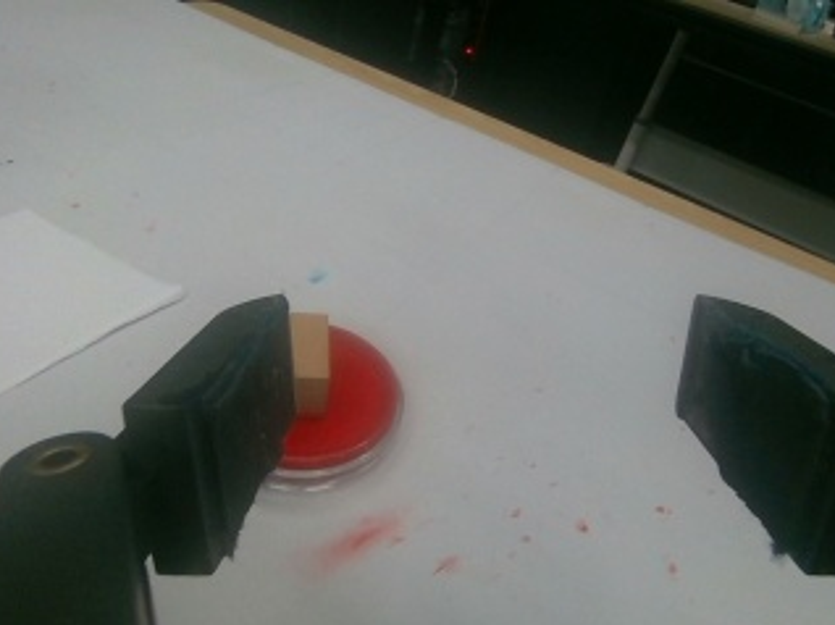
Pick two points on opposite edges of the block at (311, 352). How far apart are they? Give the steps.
True span ≈ 4.1 cm
Opposite edges: (309, 312), (316, 417)
Span in the image = √((316 − 309)² + (417 − 312)²) = 105 px
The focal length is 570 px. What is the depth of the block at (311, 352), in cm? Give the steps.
Distance from the camera = focal length × true span / span in the image = 570 × 4.1 / 105 = 22.3 cm
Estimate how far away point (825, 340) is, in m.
0.38
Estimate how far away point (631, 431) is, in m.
0.27
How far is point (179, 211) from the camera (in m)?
0.33
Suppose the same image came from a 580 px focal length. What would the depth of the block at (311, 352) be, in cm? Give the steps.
Distance from the camera = focal length × true span / span in the image = 580 × 4.1 / 105 = 22.6 cm
